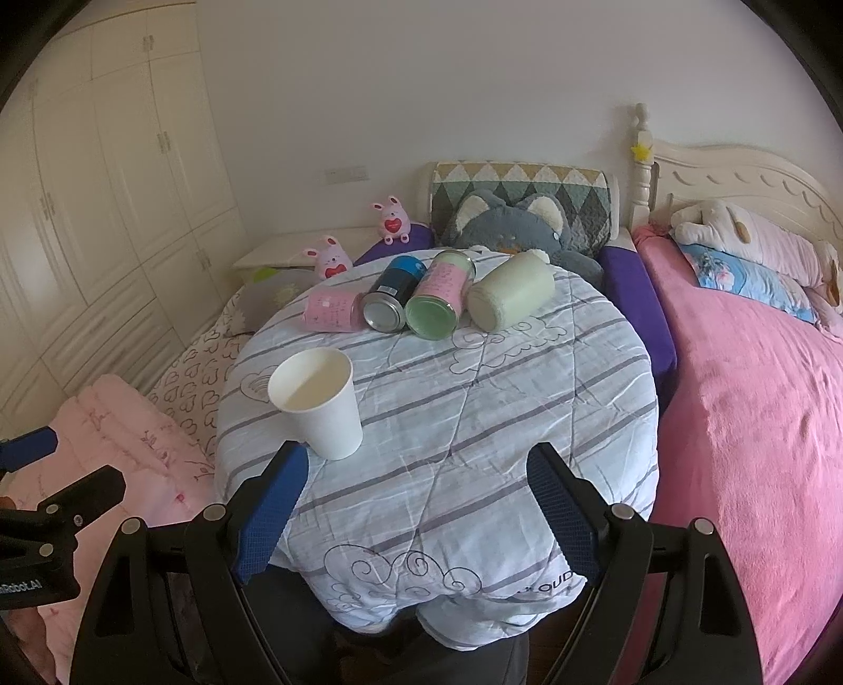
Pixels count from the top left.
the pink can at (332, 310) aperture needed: 77 mm
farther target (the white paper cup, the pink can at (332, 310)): the pink can
